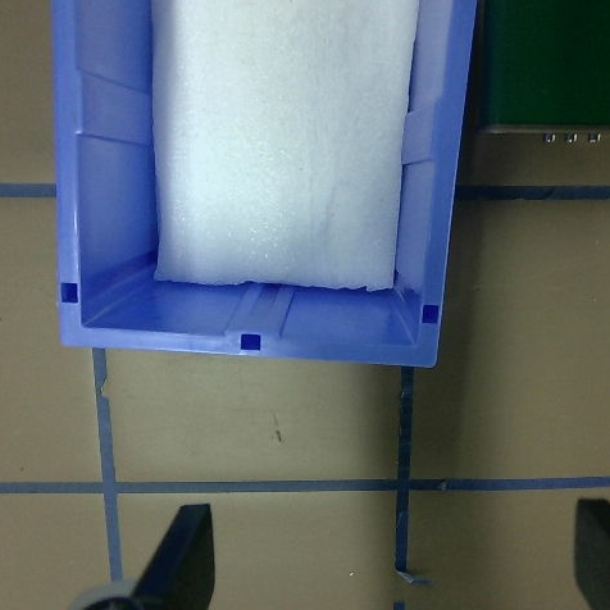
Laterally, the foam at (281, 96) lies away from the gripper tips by 0.054 meters left.
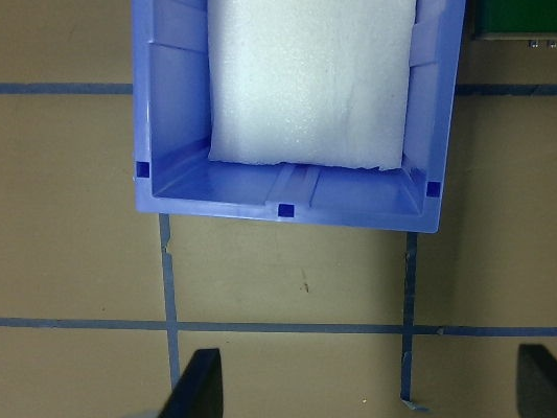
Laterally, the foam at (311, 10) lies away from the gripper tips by 0.027 meters left.
